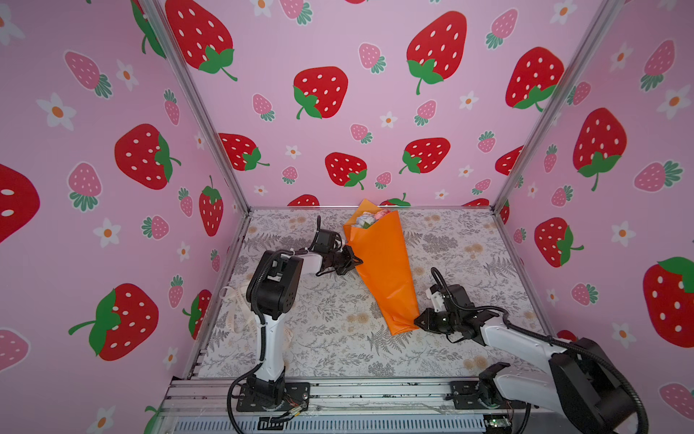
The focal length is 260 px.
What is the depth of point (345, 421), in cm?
71.7
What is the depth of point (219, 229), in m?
1.052
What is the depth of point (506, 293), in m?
0.969
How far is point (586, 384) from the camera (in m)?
0.426
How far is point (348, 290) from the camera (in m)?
0.973
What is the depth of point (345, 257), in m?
0.943
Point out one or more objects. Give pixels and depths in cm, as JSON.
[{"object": "aluminium front rail frame", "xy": [195, 404], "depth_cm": 75.0}]
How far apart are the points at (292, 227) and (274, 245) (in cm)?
11.7
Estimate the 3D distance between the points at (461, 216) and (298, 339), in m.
0.873
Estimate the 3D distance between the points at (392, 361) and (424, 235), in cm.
53.9
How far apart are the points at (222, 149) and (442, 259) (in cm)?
96.9
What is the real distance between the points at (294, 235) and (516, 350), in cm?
87.9
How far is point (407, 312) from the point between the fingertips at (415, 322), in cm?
4.1
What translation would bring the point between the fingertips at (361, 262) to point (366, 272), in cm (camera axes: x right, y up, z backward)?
1.8, -3.4, 3.9
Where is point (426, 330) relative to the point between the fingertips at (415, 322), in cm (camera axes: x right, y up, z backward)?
1.2, 0.9, 9.8
